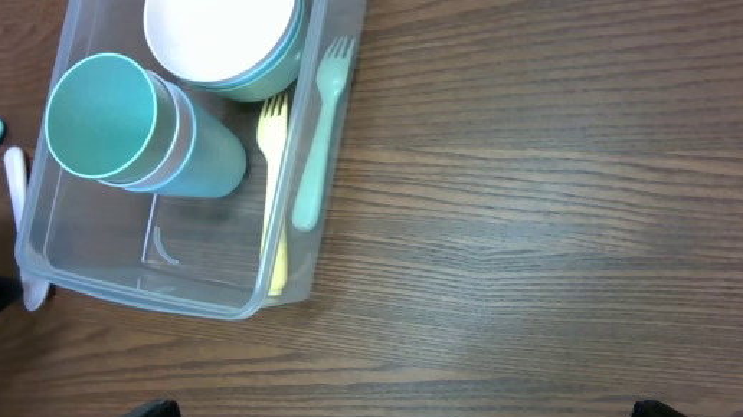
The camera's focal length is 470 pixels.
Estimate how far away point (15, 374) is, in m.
0.420
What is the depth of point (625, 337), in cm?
31.1
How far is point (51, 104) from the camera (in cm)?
27.9
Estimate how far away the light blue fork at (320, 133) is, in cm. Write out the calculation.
True size ≈ 13.4 cm
Edges: (301, 229), (341, 37)
Size in the image = √((341 - 301)² + (229 - 37)²) = 196 px
Distance = focal length · true size / size in the image = 470 · 13.4 / 196 = 32.1 cm
